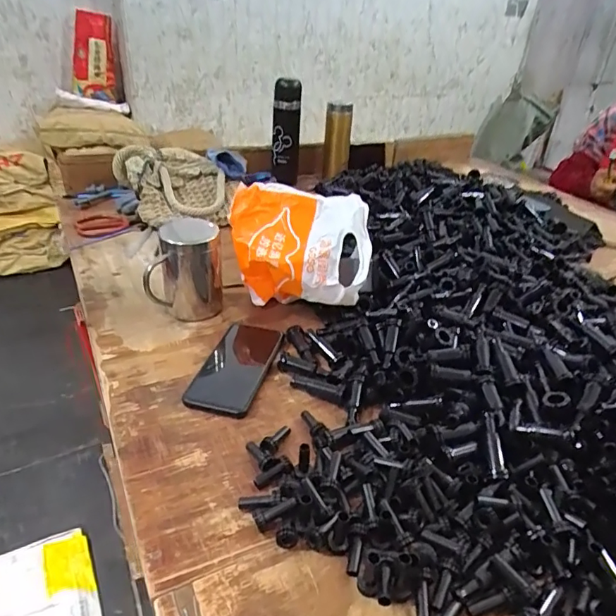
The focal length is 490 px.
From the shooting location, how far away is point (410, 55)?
258.5 cm

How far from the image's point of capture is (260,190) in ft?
2.153

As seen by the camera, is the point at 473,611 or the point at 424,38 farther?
the point at 424,38

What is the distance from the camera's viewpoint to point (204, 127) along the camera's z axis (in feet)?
8.320

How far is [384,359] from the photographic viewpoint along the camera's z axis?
571 millimetres

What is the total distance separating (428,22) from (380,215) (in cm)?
210.6

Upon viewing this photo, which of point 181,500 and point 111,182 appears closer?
point 181,500

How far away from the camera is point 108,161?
0.931 metres

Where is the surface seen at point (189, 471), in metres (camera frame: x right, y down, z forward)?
(-0.111, 0.154, 0.458)

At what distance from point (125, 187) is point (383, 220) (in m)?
0.520

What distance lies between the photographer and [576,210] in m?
1.124

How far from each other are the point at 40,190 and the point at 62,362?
0.686 metres

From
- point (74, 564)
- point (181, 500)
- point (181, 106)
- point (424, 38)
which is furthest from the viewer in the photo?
point (424, 38)

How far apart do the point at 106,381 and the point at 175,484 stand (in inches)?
6.84

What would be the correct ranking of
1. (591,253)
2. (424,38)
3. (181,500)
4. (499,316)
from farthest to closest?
1. (424,38)
2. (591,253)
3. (499,316)
4. (181,500)

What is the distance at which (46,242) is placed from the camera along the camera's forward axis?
198.6 centimetres

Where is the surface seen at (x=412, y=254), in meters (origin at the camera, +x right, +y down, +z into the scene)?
(0.165, -0.085, 0.769)

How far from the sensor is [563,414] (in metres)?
0.483

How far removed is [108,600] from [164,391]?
77.8 cm

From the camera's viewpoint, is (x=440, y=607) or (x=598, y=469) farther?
(x=598, y=469)

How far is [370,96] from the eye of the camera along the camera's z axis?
262.6cm

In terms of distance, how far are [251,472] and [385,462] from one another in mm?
127

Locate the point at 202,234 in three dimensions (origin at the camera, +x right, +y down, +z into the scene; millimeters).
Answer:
(-134, -94, 620)
